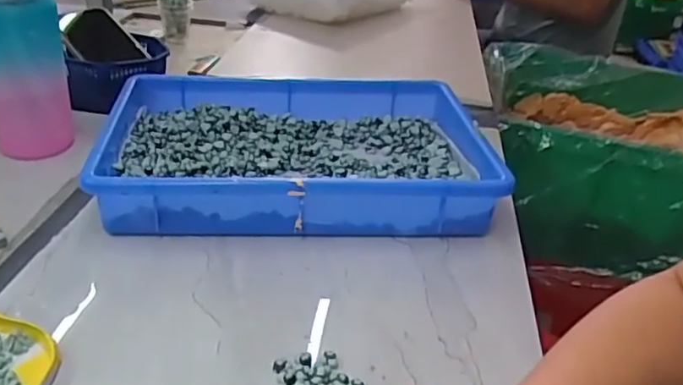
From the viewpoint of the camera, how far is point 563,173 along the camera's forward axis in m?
0.989

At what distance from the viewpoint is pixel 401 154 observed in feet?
2.264

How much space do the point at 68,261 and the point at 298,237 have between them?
194 mm

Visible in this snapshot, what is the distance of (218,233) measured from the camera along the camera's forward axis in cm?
54.7

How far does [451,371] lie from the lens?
44.3cm

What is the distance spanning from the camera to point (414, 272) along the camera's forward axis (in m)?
0.533

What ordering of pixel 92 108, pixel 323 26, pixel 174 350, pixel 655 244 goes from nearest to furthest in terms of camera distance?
pixel 174 350
pixel 92 108
pixel 655 244
pixel 323 26

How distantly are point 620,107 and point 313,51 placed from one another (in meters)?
0.658

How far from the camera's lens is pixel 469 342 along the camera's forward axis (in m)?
0.467

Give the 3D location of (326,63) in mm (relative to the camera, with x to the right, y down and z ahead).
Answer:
(-26, -226, 1090)

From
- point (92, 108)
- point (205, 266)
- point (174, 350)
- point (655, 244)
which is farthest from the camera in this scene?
point (655, 244)

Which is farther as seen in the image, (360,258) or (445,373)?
(360,258)

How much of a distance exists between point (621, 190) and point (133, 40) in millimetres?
745

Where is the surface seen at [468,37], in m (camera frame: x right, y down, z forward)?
(0.276, -0.338, 1.372)

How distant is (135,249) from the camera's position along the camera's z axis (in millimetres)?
528

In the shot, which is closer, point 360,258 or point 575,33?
point 360,258

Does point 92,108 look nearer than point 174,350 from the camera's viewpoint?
No

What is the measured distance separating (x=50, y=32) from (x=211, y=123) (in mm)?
188

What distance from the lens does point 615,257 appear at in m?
1.023

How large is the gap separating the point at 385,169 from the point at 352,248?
126 millimetres

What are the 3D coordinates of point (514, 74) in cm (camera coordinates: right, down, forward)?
(35.4, -24.3, 130.9)

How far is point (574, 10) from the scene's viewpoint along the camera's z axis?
1.413m

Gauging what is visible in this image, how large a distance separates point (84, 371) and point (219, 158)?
282 millimetres
